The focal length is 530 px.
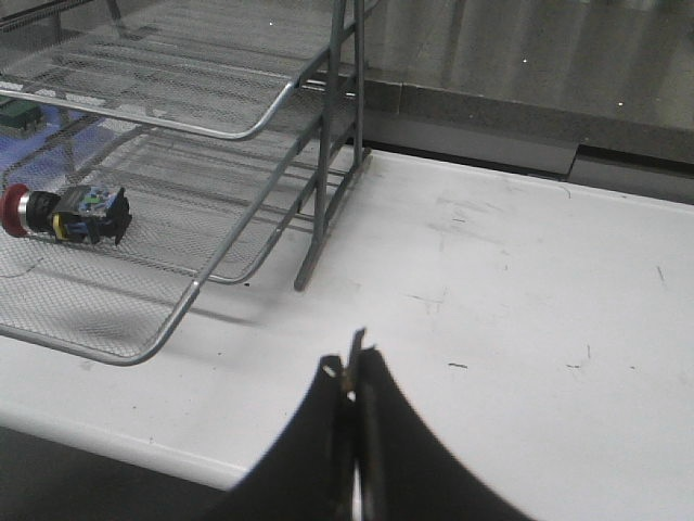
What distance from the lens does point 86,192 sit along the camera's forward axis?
378 mm

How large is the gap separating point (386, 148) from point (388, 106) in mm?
60

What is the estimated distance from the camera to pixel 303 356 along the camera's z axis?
1.416 feet

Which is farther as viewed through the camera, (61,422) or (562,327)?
(562,327)

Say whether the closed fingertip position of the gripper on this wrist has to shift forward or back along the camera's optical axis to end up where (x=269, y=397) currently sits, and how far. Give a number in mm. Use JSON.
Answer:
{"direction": "forward", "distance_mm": 281}

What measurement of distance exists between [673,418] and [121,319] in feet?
1.457

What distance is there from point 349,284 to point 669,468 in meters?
0.284

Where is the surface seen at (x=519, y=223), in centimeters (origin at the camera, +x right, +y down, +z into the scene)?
(20.1, -2.9, 61.1)

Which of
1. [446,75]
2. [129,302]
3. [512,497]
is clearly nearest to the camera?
[512,497]

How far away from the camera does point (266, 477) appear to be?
0.071 m

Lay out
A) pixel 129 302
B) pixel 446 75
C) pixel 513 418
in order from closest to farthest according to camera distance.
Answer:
pixel 513 418 → pixel 129 302 → pixel 446 75

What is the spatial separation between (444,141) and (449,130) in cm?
1.7

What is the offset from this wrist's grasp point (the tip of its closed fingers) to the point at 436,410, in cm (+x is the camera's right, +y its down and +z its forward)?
(6.6, 9.0, 28.4)

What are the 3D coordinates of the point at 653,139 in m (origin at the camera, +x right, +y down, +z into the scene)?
(0.360, -0.126, 0.626)

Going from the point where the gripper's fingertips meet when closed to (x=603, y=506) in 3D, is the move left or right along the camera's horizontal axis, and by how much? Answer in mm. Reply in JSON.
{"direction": "right", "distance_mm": 167}

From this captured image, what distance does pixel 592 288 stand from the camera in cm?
52.9

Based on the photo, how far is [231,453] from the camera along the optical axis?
361 mm

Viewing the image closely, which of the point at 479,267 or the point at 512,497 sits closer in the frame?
the point at 512,497

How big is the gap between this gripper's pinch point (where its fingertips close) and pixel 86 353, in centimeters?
25.1

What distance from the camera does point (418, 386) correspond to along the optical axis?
0.417 meters

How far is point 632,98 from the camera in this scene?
26.72 inches

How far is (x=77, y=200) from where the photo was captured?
37.2cm

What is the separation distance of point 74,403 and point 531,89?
602mm

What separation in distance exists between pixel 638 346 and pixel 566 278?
9.4 cm

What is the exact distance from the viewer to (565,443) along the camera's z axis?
0.387m

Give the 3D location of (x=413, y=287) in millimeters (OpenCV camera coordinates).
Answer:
(67, 37, 510)

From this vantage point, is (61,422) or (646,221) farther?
(646,221)
